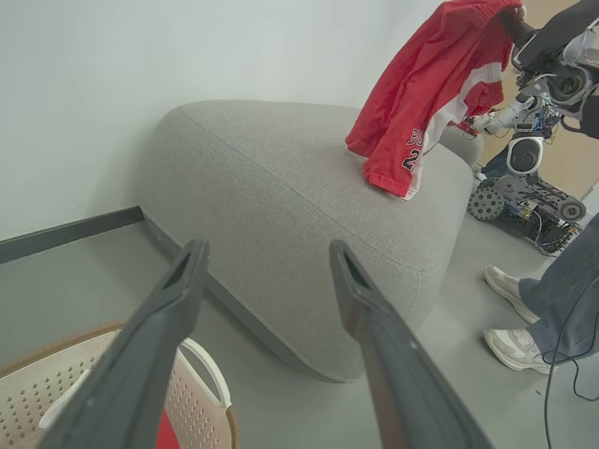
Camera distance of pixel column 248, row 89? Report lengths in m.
0.741 m

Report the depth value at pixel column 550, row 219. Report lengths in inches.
74.4 in

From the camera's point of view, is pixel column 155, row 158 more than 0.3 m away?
Yes

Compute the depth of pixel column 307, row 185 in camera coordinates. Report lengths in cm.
45.6 cm

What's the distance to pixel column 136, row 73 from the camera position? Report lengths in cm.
49.5 cm

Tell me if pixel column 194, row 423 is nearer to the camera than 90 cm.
Yes

